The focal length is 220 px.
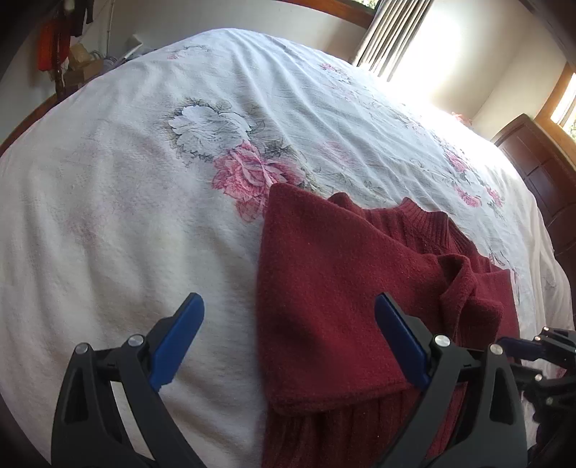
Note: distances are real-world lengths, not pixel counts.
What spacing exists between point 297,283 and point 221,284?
55mm

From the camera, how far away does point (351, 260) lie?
0.575 feet

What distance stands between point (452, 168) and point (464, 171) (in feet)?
0.280

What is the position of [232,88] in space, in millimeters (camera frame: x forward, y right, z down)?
(383, -123, -317)

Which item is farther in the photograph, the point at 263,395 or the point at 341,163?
the point at 341,163

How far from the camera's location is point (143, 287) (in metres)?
0.129

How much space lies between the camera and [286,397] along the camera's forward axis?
0.320 ft

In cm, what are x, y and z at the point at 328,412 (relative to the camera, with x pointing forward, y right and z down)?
(11.2, 2.6, 11.8)

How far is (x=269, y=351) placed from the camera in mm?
120

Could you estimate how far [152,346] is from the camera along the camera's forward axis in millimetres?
65

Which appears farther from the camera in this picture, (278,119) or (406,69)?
(406,69)

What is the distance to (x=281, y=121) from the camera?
36.2cm

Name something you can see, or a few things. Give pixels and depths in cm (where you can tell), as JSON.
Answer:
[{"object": "sweater", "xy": [342, 288], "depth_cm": 16.0}, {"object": "white floral bedspread", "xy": [143, 179], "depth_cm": 17.8}, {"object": "dark wooden cabinet", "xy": [540, 169]}]

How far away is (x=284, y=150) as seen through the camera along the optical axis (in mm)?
281

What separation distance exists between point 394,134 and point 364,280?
50.9cm

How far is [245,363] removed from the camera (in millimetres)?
127

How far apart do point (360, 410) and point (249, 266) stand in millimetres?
140

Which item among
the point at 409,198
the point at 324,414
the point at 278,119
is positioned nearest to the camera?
the point at 324,414
